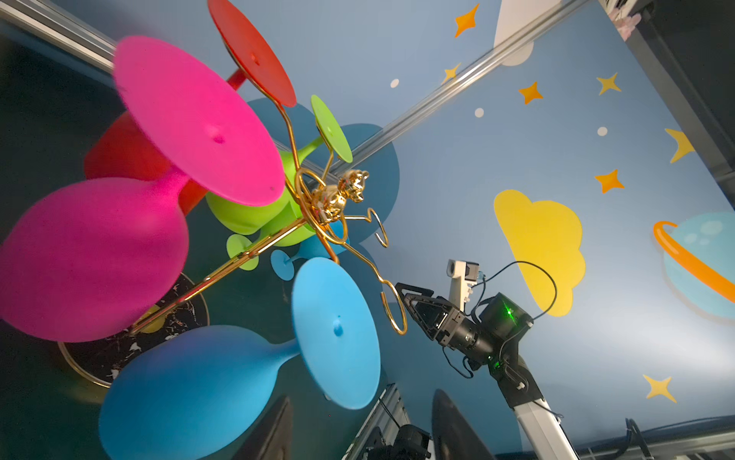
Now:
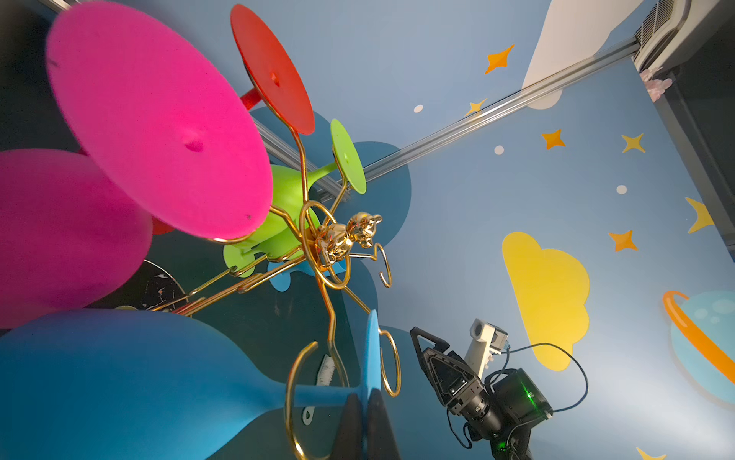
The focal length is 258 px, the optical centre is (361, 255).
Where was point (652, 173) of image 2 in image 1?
[629, 110]
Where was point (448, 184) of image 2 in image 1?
[434, 154]
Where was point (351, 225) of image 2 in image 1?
[341, 183]
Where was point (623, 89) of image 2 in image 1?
[593, 32]
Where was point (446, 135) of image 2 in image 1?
[426, 107]
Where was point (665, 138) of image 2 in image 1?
[639, 73]
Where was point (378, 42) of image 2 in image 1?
[346, 21]
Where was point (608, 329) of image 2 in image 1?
[604, 268]
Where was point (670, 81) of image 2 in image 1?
[639, 17]
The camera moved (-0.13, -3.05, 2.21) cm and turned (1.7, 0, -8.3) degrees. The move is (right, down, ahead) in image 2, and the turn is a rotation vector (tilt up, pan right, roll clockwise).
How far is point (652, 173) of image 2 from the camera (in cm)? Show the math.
Same point in image 1: (629, 110)
Lens distortion: small, but non-square pixels can throw off triangulation
Depth by eye: about 62.6 cm
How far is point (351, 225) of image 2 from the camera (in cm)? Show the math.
Same point in image 1: (341, 183)
Lens distortion: small
Without the rotation = (341, 183) rotated by (-1.7, 0, 8.3) degrees = (351, 189)
Disparity in y = 189 - 225 = -36 px
Pixels from centre = 189 - 255 = -66 px
Depth = (focal length * move down - pixels from centre * move ahead) / disparity = (258 * (-3.05) - (-66) * 2.21) / (-36) = (-786.9 - (-145.86)) / (-36) = -641.04 / (-36) = 17.8 cm
